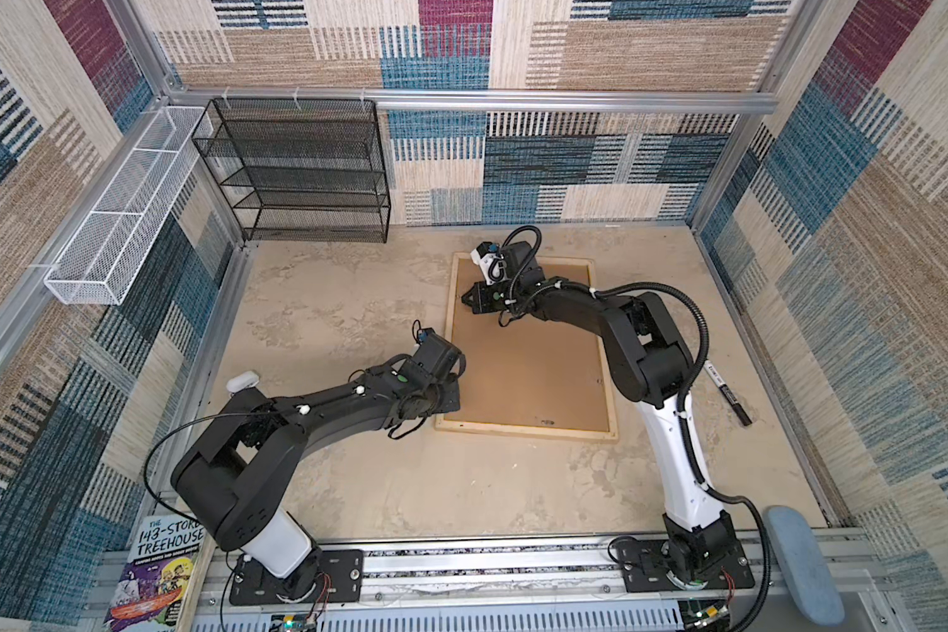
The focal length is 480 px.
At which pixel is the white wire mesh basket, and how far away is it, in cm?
(159, 167), 87.3 cm
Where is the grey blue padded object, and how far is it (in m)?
(792, 539), 0.756 m
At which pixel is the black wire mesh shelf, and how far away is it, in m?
(288, 169), 1.124 m
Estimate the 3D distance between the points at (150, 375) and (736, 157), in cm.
131.8
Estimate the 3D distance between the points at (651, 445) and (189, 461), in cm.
58.1
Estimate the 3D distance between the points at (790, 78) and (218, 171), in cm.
122.6
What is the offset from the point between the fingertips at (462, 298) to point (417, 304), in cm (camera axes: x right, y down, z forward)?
-10.2, 1.3, 2.4
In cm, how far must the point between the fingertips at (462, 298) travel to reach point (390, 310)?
16.4
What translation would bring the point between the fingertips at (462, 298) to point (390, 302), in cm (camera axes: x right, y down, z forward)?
-16.5, 1.0, 2.3
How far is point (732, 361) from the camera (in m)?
0.993
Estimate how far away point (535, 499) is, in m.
0.826
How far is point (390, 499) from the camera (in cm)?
82.8
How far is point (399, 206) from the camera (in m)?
1.219
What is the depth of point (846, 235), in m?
0.798
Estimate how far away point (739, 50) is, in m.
0.926
